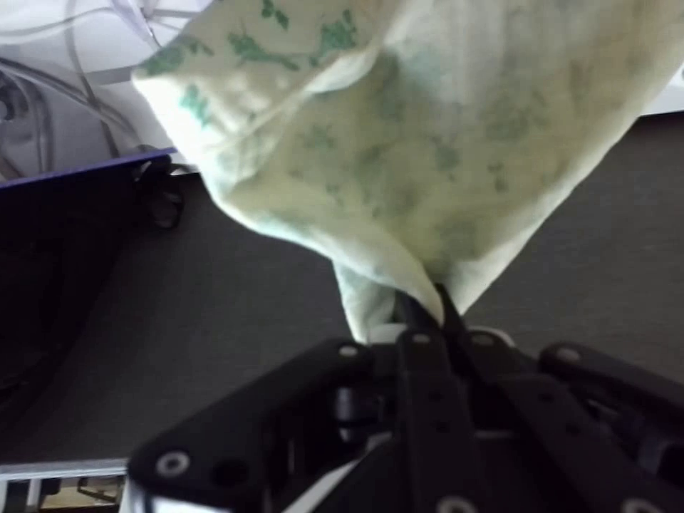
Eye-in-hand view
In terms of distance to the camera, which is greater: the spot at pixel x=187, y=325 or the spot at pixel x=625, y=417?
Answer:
the spot at pixel x=187, y=325
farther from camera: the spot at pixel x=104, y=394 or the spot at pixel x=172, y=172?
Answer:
the spot at pixel x=172, y=172
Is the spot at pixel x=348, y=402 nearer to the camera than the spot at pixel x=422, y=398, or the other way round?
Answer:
the spot at pixel x=422, y=398
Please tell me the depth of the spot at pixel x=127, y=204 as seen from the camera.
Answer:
28.0 inches
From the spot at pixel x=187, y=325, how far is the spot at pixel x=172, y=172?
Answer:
9.9 inches
